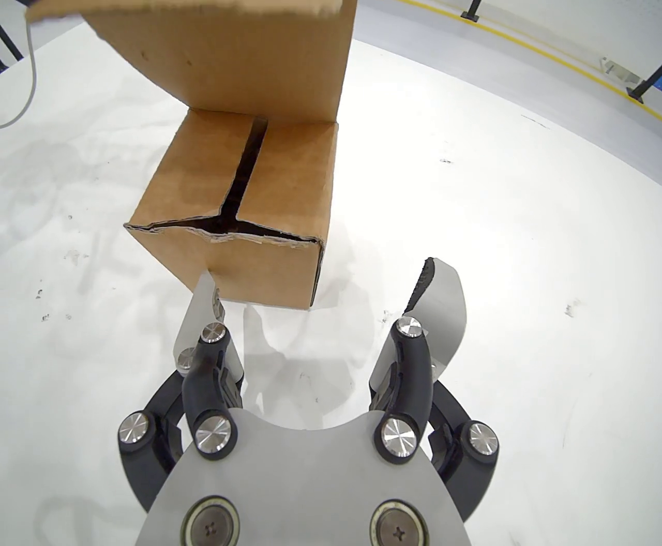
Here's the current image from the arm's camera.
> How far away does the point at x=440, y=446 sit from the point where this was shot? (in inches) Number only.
2.8
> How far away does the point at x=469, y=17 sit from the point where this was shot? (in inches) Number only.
70.3
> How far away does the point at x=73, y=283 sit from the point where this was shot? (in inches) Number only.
6.8
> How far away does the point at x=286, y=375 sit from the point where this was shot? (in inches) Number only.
6.0
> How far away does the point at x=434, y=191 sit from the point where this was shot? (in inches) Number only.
8.4
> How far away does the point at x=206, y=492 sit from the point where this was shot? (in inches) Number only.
1.9
